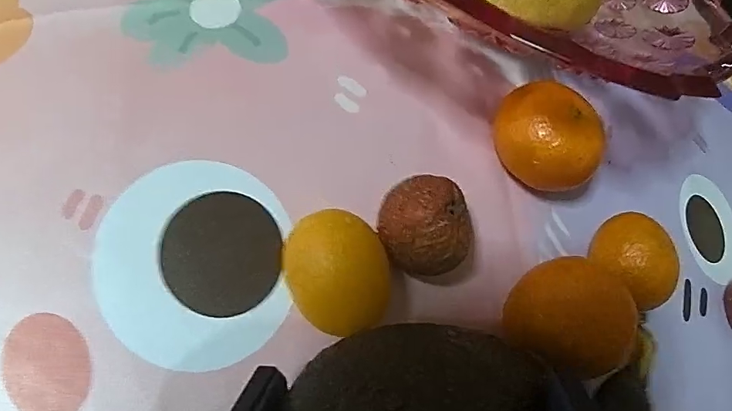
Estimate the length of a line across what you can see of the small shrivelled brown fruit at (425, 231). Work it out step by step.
Real size ≈ 3.1 cm
Edge pixels: (409, 177), (439, 275)
Apparent size = √((439 − 409)² + (275 − 177)²) = 102 px
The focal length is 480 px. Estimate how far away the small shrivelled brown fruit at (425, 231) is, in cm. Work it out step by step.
Depth = focal length × real size ÷ apparent size = 480 × 3.1 ÷ 102 = 14.6 cm
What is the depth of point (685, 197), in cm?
23.2
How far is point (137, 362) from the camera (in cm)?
12.3
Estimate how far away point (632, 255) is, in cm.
16.3
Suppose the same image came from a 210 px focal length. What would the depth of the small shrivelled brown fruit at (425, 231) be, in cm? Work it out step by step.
Depth = focal length × real size ÷ apparent size = 210 × 3.1 ÷ 102 = 6.4 cm
